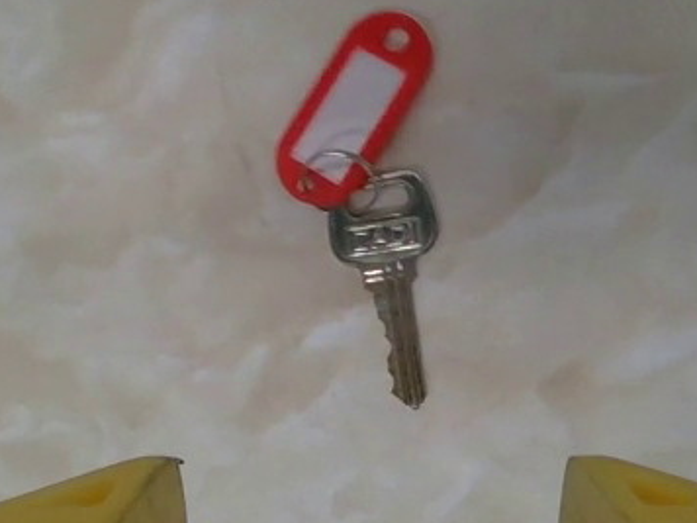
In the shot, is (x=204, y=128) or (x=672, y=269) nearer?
(x=672, y=269)

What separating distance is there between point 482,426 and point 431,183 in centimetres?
5.5

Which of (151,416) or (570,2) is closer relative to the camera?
(570,2)

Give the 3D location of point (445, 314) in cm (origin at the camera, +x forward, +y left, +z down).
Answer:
(17.5, -2.2, 1.2)

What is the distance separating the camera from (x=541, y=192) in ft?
0.553

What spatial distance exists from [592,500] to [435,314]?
0.095m

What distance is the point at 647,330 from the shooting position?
16.4 cm

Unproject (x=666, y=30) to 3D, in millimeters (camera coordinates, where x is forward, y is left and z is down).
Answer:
(160, -69, -50)

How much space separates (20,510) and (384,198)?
0.372 feet

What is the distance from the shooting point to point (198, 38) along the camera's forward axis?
19.0cm

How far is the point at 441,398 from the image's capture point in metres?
0.176

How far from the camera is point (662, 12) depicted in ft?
0.527

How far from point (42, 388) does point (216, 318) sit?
0.053m

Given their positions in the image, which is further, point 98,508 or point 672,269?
point 672,269

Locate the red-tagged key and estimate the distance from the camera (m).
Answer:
[372,179], 0.176 m

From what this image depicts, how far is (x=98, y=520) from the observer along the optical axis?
7.6 centimetres

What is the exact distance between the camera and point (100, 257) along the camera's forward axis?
0.198m

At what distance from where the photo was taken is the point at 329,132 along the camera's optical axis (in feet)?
0.588
